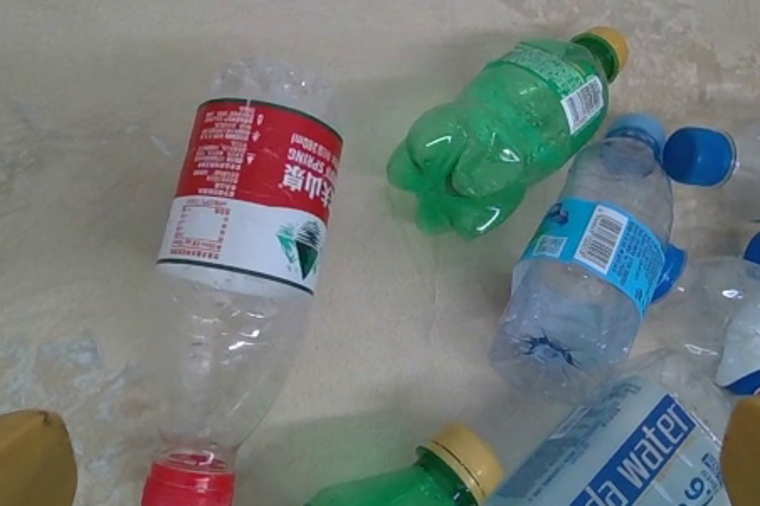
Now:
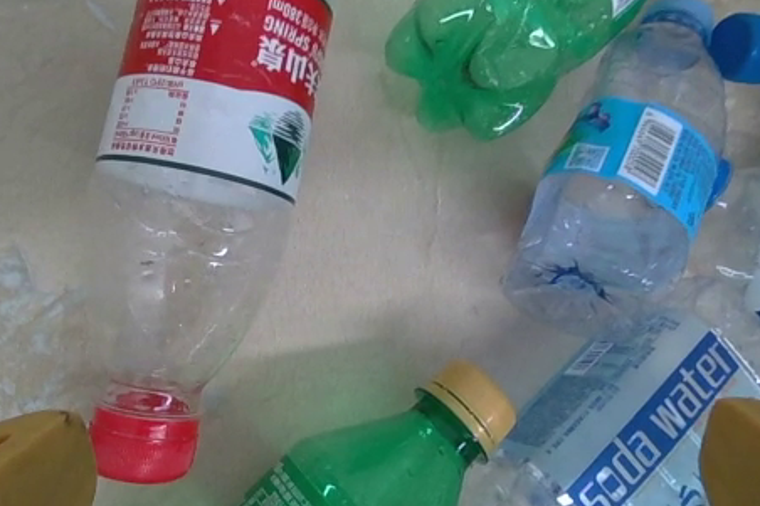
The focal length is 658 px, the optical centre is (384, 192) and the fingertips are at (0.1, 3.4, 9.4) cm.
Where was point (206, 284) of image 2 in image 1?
[242, 360]
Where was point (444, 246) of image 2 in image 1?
[442, 329]
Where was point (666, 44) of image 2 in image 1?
[624, 155]
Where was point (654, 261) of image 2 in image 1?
[607, 327]
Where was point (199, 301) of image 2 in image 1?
[236, 375]
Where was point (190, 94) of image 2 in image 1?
[231, 211]
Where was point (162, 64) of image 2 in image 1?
[210, 188]
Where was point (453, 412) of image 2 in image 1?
[448, 466]
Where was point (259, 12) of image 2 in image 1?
[284, 146]
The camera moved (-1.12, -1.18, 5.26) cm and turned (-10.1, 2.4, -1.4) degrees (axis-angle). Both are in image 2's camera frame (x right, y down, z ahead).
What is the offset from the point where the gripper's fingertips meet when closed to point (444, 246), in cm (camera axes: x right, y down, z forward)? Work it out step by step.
In image 1: (442, 329)
Lens distortion: small
Corrected for the turn = (442, 329) rotated by (10.1, -2.4, 1.4) degrees = (411, 212)
Disparity in y = 212 - 246 = -34 px
Pixels from centre = 212 - 192 = 20 px
Depth = (focal length * move down - pixels from centre * move ahead) / disparity = (658 * (-1.18) - 20 * 5.26) / (-34) = (-776.44 - 105.2) / (-34) = -881.64 / (-34) = 25.9 cm
Right of the camera = (x - centre x) * depth / focal length = (444 - 384) * 25.9 / 658 = 2.4 cm
Down from the camera = (y - centre y) * depth / focal length = (246 - 192) * 25.9 / 658 = 2.1 cm
From the fingertips = (right, down, depth) - fingertips = (2.4, 2.1, 25.9) - (0.1, 3.4, 9.4) = (2.3, -1.3, 16.5) cm
Between the fingers? no
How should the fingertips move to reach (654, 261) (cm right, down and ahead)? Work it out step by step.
In image 1: (607, 327)
Lens distortion: small
Corrected for the turn = (607, 327) rotated by (10.1, -2.4, 1.4) degrees = (571, 213)
Disparity in x = 571 - 654 = -83 px
Pixels from centre = 571 - 384 = 187 px
Depth = (focal length * move right - pixels from centre * move ahead) / disparity = (658 * (-1.12) - 187 * 5.26) / (-83) = (-736.96 - 983.62) / (-83) = -1720.58 / (-83) = 20.7 cm
Right of the camera = (x - centre x) * depth / focal length = (654 - 384) * 20.7 / 658 = 8.5 cm
Down from the camera = (y - centre y) * depth / focal length = (261 - 192) * 20.7 / 658 = 2.2 cm
From the fingertips = (right, down, depth) - fingertips = (8.5, 2.2, 20.7) - (0.1, 3.4, 9.4) = (8.4, -1.2, 11.3) cm
Between the fingers? no
